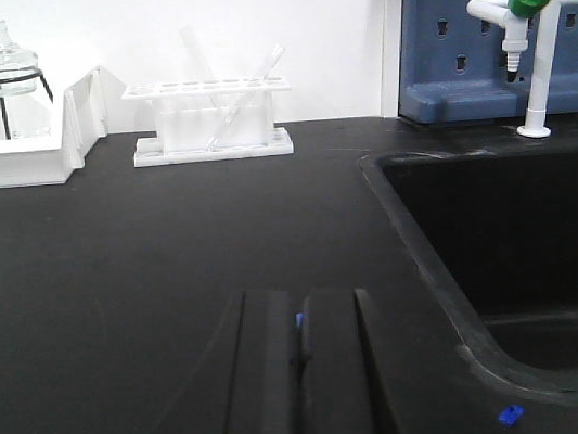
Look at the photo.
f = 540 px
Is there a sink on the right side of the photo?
Yes, there is.
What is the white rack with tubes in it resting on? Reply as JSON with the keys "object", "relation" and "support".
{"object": "white rack", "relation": "on", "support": "black countertop"}
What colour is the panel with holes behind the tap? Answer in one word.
Blue
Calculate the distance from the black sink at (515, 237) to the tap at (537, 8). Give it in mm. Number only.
342
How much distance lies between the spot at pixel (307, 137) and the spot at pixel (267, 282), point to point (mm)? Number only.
387
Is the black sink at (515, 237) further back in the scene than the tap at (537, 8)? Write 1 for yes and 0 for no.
1
